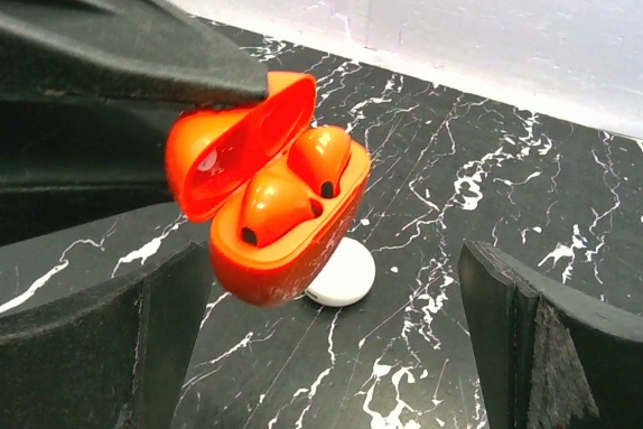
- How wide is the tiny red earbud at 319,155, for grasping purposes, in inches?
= 0.5
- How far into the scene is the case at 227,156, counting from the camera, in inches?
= 3.6
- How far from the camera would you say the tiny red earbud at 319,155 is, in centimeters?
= 10.1
